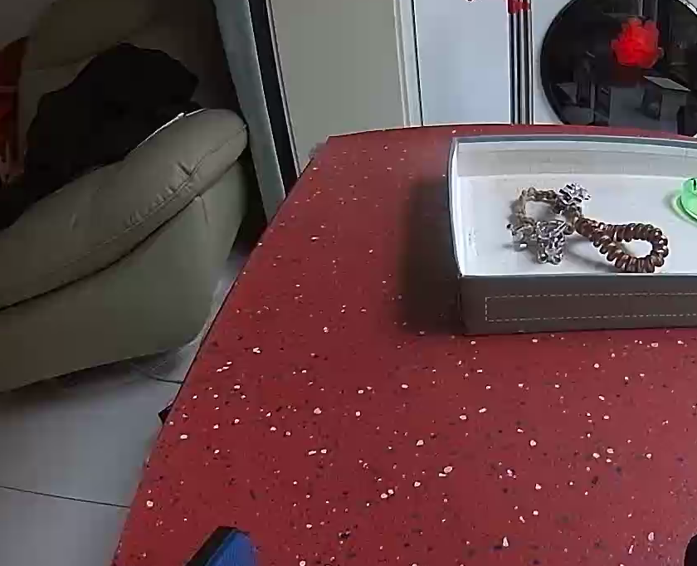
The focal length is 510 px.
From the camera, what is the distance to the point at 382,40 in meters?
0.96

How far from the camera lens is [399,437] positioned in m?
0.21

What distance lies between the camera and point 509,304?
0.784 ft

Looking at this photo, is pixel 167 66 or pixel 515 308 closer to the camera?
pixel 515 308

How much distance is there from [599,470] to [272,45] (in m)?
1.05

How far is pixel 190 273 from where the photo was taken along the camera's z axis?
37.80 inches

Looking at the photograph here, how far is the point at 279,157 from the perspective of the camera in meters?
1.16

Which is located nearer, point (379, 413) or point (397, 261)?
point (379, 413)

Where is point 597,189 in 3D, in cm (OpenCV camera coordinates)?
(18.9, -8.0, 36.6)

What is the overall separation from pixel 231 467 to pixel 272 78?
99.4cm

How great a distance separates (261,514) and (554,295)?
167mm

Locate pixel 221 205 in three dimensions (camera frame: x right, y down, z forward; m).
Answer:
(-0.267, -0.166, 1.043)

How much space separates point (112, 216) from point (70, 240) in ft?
0.38

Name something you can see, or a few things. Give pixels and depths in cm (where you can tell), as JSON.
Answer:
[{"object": "silver chain", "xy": [546, 231]}, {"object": "shallow grey tray", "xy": [679, 308], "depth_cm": 22.2}, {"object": "red speckled desk", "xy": [546, 464], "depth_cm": 18.4}]

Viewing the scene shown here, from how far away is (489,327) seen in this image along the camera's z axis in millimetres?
250

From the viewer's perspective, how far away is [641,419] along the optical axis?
0.19m

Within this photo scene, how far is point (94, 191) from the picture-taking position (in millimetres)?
905

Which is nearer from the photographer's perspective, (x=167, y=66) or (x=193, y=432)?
(x=193, y=432)
